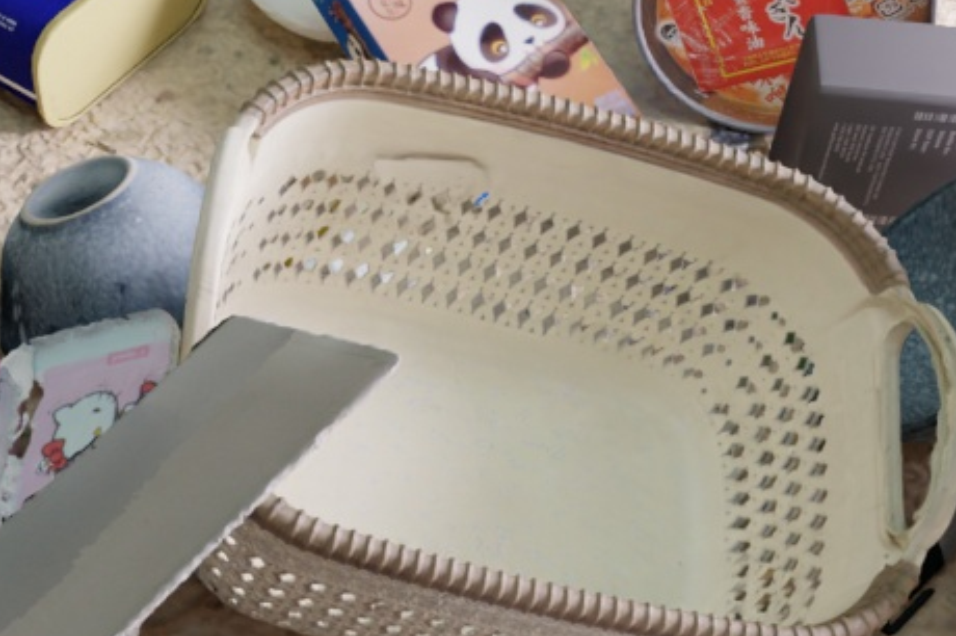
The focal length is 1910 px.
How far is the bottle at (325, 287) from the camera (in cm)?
73.0
